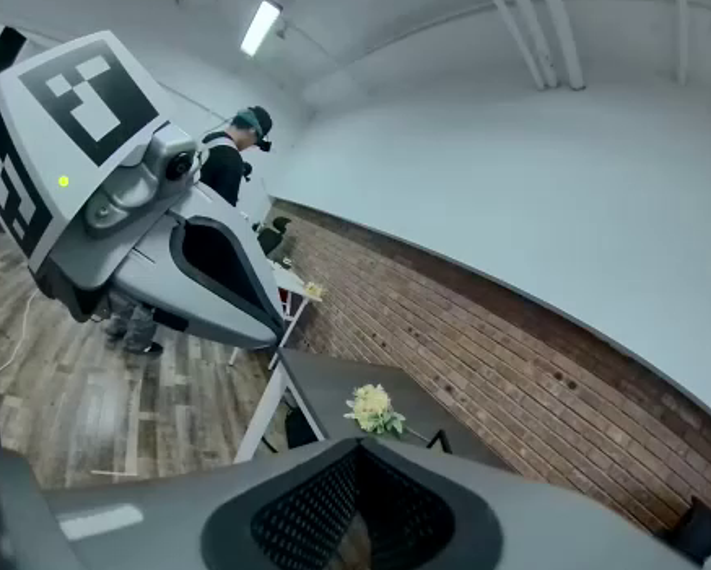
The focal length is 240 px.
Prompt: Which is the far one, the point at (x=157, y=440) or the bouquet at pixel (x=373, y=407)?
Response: The point at (x=157, y=440) is more distant.

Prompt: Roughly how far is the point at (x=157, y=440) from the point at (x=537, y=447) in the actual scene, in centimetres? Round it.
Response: Estimated: 172 centimetres.

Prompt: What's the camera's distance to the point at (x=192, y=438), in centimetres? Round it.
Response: Roughly 97 centimetres from the viewpoint.

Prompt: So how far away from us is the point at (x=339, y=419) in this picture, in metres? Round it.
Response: The camera is 0.62 metres from the point at (x=339, y=419).

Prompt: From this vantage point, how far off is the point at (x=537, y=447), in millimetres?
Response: About 751 millimetres from the camera.

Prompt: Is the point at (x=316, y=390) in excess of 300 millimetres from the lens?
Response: yes

